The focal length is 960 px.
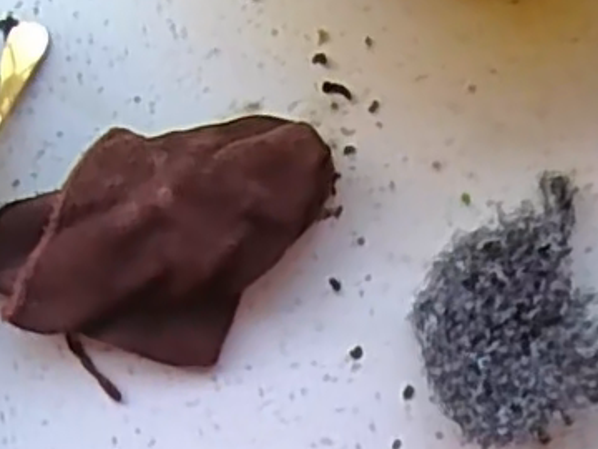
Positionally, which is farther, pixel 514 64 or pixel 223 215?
pixel 514 64

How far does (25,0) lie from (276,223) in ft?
0.511

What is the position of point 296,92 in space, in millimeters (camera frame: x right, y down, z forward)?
(-1, -59, 434)

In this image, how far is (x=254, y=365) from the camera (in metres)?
0.423

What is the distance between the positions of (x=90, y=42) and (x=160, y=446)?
7.17 inches

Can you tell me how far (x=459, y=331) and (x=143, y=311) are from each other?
12.9 centimetres

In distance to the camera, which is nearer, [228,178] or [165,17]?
[228,178]

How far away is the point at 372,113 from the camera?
43.9 cm

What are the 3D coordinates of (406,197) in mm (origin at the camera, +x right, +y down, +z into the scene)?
(47, -12, 437)

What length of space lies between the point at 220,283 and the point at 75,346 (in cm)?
7.2

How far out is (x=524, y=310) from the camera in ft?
1.315

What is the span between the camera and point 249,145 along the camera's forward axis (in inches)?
15.58

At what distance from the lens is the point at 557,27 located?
455 mm

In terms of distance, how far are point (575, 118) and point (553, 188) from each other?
4.1 centimetres

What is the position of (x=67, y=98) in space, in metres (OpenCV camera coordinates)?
(-0.104, -0.056, 0.422)

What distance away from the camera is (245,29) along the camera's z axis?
434 mm

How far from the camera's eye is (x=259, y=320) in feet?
1.392

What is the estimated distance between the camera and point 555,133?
450 mm

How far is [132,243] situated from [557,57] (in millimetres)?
216

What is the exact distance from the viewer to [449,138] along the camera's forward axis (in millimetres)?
444

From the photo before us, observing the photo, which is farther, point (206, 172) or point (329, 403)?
point (329, 403)
